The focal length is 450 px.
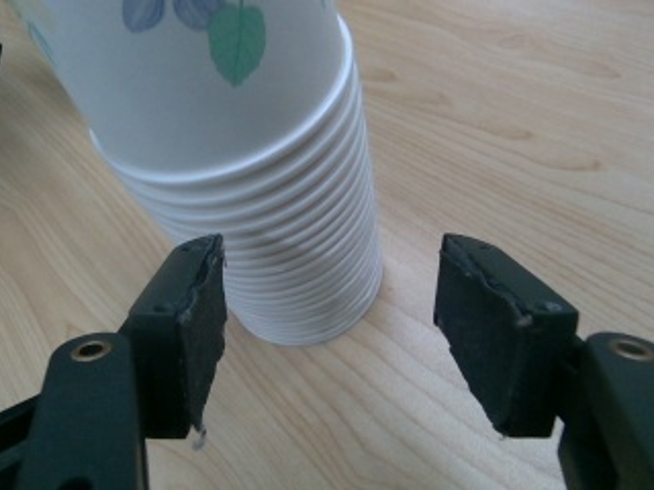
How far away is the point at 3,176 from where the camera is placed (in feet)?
0.930

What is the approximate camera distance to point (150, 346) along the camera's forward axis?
0.221 feet

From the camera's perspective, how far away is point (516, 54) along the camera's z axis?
257 mm

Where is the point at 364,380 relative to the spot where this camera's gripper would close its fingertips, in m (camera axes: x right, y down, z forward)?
(0.014, 0.047, 0.062)

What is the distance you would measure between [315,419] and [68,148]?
245 mm

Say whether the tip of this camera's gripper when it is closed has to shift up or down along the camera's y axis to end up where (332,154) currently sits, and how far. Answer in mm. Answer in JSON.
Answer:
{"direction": "up", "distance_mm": 29}

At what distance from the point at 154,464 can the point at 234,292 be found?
8.1cm

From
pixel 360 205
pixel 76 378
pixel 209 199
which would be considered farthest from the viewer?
pixel 360 205

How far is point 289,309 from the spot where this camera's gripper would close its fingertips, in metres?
0.049

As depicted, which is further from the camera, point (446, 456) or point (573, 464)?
point (446, 456)

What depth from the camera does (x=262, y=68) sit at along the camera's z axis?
8.6 centimetres

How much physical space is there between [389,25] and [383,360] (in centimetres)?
22.2

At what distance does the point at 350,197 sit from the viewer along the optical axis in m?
0.130

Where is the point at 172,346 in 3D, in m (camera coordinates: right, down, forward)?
(-0.024, 0.016, 0.067)

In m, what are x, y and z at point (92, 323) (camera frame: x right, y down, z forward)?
(-0.115, 0.039, 0.210)

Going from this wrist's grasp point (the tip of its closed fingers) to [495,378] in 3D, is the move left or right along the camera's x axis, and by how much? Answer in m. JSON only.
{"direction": "right", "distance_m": 0.029}

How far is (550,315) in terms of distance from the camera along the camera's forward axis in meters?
0.071

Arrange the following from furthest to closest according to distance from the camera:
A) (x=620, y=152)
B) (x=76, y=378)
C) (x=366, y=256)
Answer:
(x=620, y=152) > (x=366, y=256) > (x=76, y=378)

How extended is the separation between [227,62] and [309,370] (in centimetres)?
13.1

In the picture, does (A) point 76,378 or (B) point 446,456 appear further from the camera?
(B) point 446,456

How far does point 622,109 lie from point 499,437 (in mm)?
170

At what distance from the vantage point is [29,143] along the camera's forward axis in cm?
29.7

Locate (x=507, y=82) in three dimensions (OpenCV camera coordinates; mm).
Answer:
(97, -88, 246)

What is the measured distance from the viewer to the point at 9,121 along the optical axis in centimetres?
31.6

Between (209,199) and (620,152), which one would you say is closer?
(209,199)

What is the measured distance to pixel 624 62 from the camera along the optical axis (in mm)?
239

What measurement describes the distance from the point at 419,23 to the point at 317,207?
223mm
